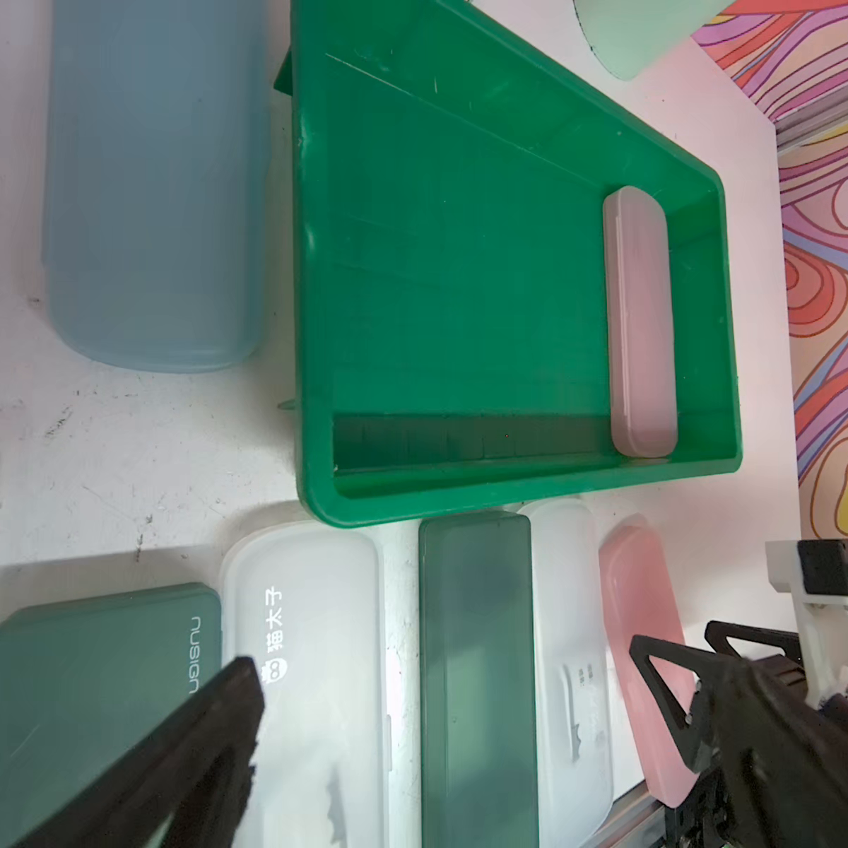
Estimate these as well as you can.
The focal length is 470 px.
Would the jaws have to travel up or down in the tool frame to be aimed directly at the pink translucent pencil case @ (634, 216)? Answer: up
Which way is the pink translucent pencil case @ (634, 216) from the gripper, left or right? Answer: right
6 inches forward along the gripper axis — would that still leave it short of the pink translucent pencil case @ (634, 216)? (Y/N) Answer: Y
